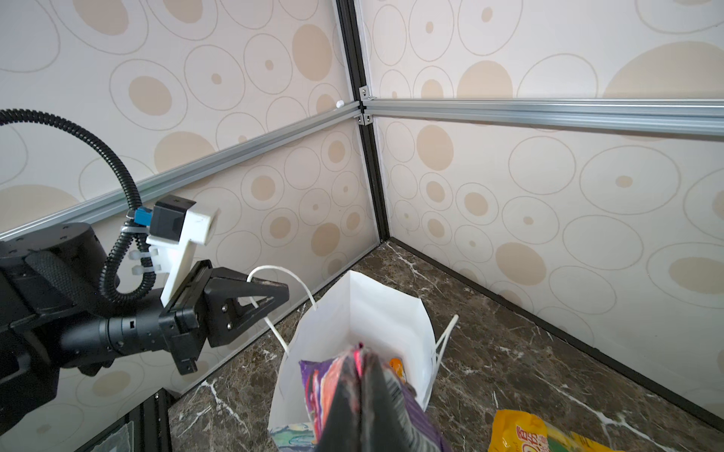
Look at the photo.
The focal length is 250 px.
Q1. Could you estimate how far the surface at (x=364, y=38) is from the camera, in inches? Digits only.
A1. 24.2

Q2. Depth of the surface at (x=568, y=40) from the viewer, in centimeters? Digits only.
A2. 34.6

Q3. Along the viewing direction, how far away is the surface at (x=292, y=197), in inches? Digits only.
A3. 26.5

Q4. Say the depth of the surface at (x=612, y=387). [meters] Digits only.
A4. 0.447

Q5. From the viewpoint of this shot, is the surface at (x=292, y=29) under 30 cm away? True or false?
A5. False.

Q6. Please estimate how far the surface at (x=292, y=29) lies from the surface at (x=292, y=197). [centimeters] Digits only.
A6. 35.5

